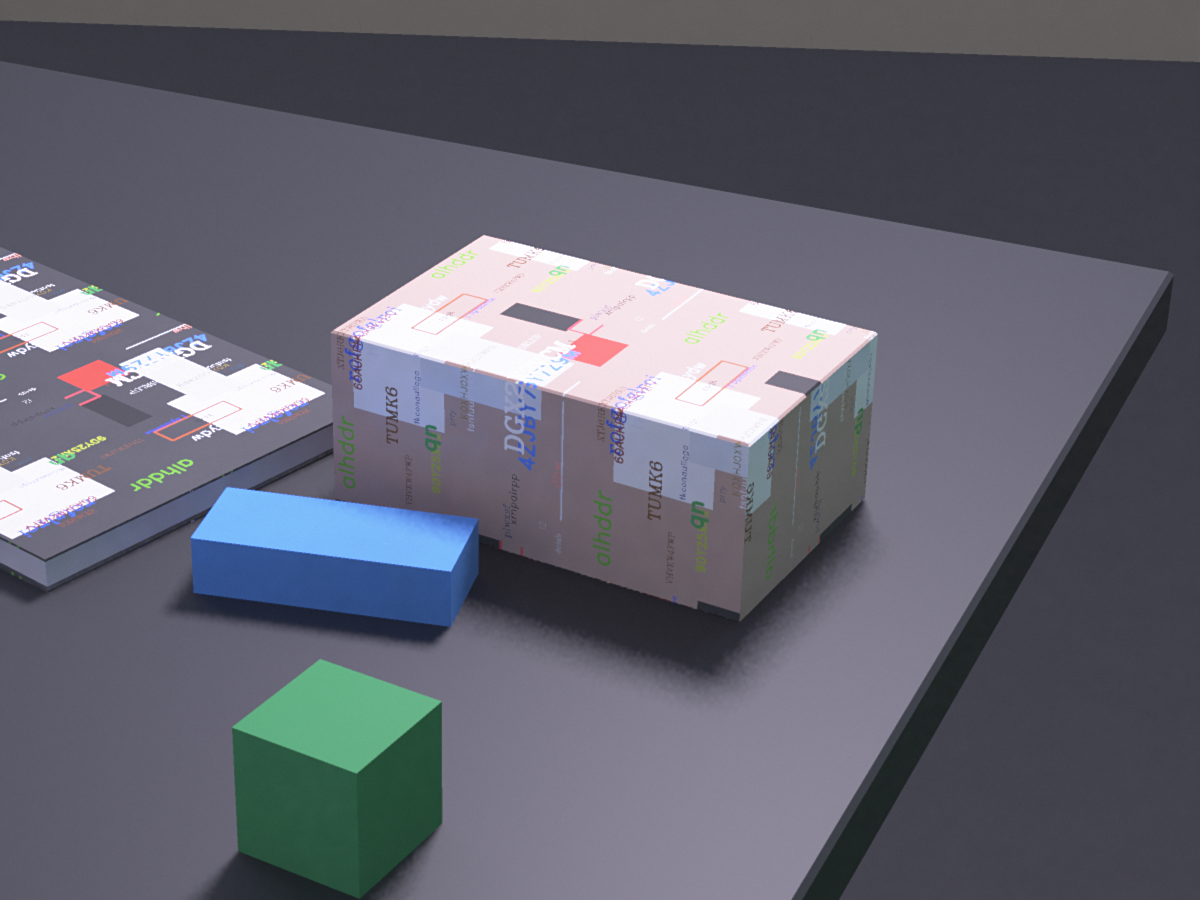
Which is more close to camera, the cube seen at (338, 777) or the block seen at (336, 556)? The cube is closer to the camera.
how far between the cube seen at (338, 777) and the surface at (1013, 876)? Best guess: 147.5 centimeters.
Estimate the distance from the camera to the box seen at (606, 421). Maybe 86.5 centimeters.
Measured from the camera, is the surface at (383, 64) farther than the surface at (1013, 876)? yes
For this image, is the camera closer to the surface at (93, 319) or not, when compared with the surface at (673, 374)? no
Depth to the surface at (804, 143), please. Roughly 354.5 centimeters from the viewpoint.
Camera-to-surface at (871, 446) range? Estimated at 98.5 centimeters.
